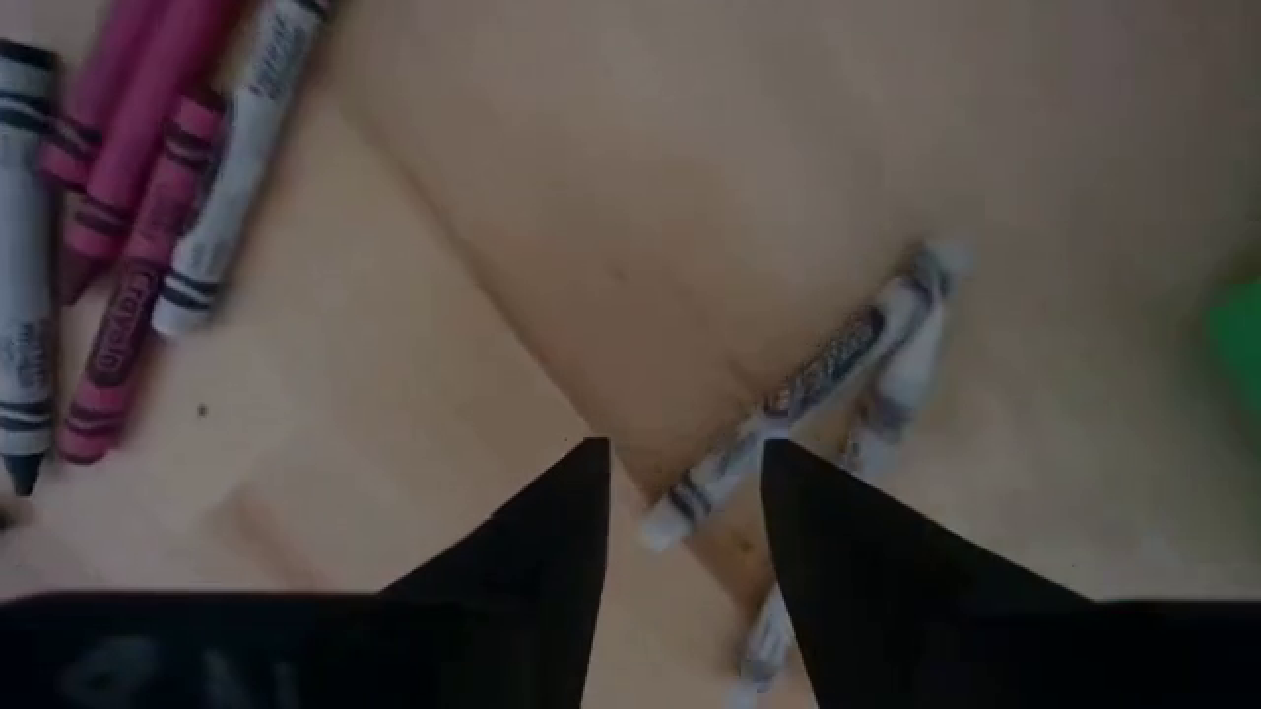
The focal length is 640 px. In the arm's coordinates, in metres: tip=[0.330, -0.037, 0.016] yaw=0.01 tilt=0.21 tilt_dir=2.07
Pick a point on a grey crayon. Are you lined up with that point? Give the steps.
Grey crayon: at (812, 402)
Going straight down, the gripper lands at: (695, 438)
Gap right in the image ≈ 0.022 m
Gap up in the image ≈ 0.009 m
Image right, in the arm's axes = (cos(yaw), sin(yaw)) = (cos(0.01), sin(0.01)) = (1.000, 0.010)
Image up, in the arm's axes = (-sin(yaw), cos(yaw)) = (-0.010, 1.000)
Move = gap right × image right + gap up × image up = 0.022 × (1.000, 0.010) + 0.009 × (-0.010, 1.000) = (0.022, 0.009) m
Target = tip + move = (0.330, -0.037) + (0.022, 0.009) = (0.352, -0.028) m
Length of the move = √(0.022² + 0.009²) = 0.024 m
Lined up (within 0.02 m)? 0.024 ≥ 0.02, so no
